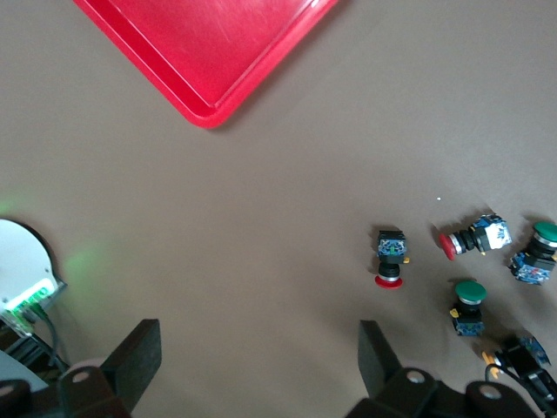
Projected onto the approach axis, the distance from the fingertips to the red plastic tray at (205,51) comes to 28.3 cm.
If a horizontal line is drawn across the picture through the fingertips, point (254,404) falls below it.
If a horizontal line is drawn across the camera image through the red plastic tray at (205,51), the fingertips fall below it.
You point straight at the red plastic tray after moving 8.6 cm left and 24.2 cm up.
